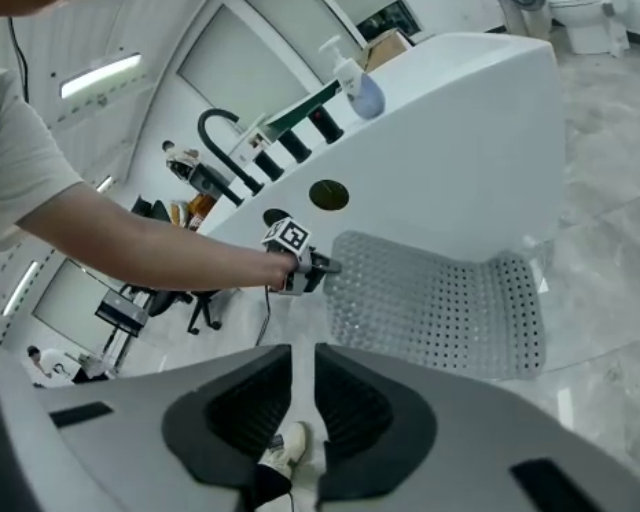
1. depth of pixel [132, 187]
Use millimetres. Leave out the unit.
4553
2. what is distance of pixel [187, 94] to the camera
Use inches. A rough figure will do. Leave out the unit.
106
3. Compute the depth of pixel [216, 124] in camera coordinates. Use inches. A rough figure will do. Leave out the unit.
126
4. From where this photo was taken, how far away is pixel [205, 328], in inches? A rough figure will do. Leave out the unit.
62
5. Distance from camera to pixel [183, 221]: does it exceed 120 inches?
Yes
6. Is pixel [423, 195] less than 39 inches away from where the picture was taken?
Yes
